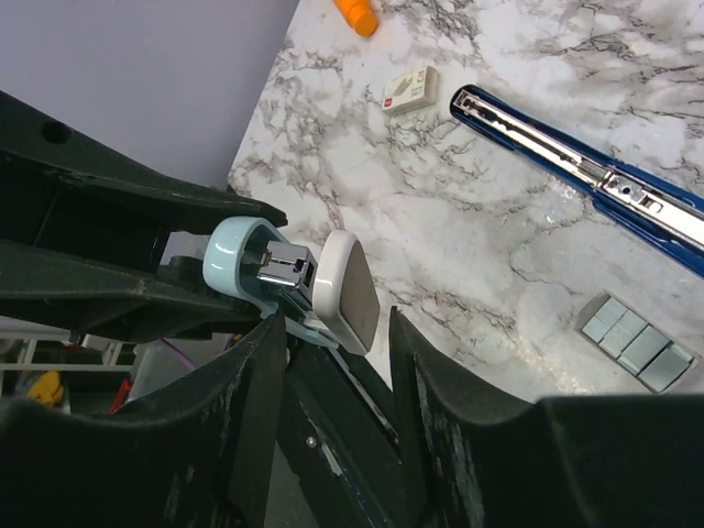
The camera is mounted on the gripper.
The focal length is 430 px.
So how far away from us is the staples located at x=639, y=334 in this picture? 23.8 centimetres
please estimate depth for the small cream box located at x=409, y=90 39.8 centimetres
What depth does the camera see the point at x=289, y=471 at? 46.0 centimetres
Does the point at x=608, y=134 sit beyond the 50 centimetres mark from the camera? no
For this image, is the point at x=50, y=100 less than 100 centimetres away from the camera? yes
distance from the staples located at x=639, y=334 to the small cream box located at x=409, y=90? 27.8 centimetres
